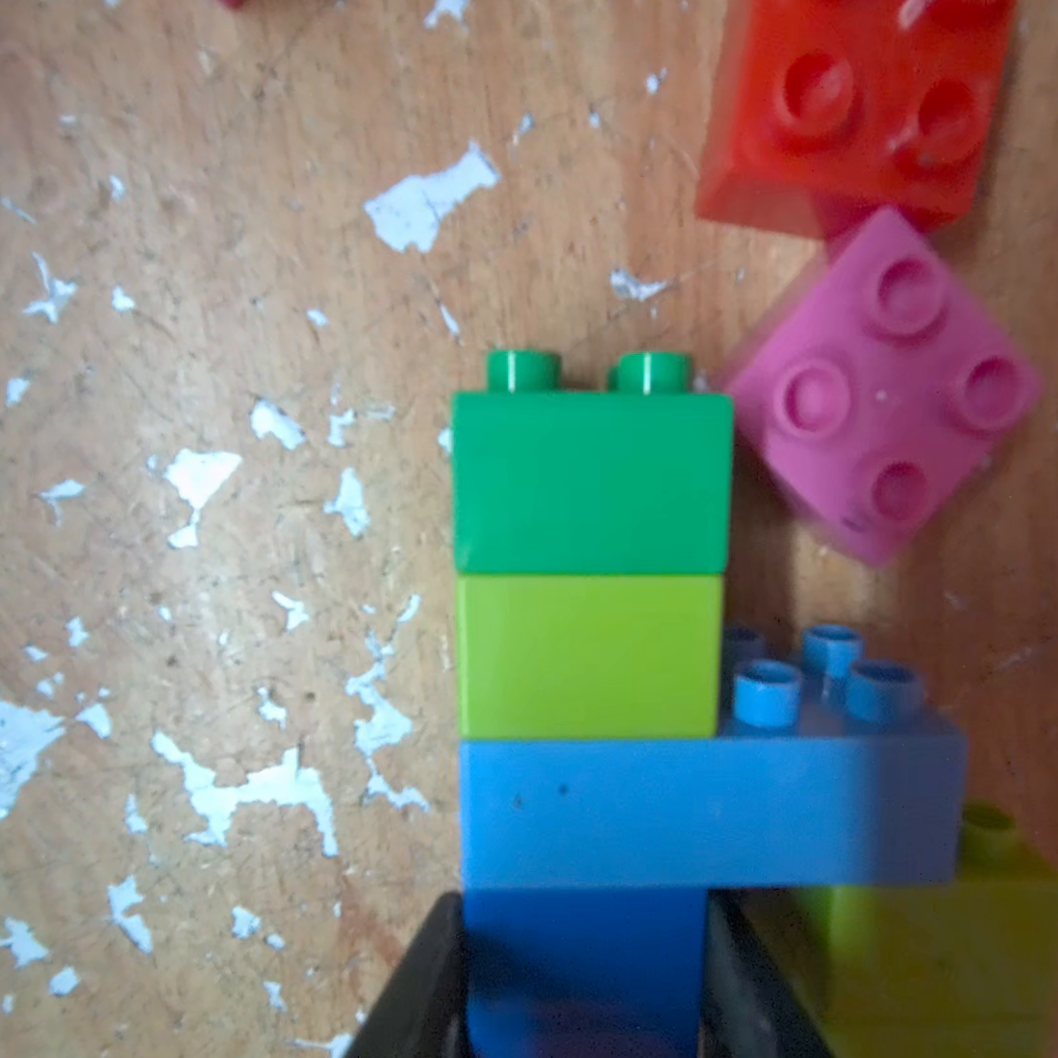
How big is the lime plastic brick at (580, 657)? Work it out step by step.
Real span ≈ 3.1 cm
Edges: (458, 657), (717, 658)
Apparent span = sqrt((717 - 458)^2 + (658 - 657)^2) = 259 px
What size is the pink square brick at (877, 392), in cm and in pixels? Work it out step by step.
Real span ≈ 3.3 cm
Edges: (785, 300), (964, 479)
Apparent span = sqrt((964 - 785)^2 + (479 - 300)^2) = 253 px
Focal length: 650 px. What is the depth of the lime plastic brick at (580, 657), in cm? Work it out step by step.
Distance = focal length * real span / apparent span = 650 * 3.1 / 259 = 7.8 cm
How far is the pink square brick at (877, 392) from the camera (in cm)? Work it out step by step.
Distance = focal length * real span / apparent span = 650 * 3.3 / 253 = 8.5 cm
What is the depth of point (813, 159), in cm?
8.0
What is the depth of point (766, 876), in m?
0.080
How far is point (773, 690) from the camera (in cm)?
8.1
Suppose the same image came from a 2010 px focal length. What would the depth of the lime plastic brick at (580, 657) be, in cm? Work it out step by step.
Distance = focal length * real span / apparent span = 2010 * 3.1 / 259 = 24.1 cm
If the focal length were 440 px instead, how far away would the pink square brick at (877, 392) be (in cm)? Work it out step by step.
Distance = focal length * real span / apparent span = 440 * 3.3 / 253 = 5.7 cm
